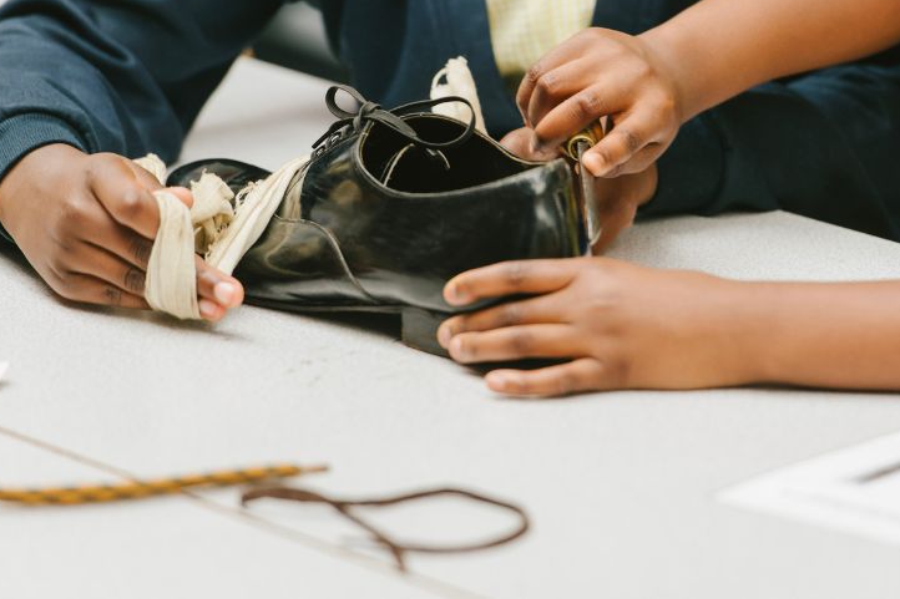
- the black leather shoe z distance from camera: 141 cm
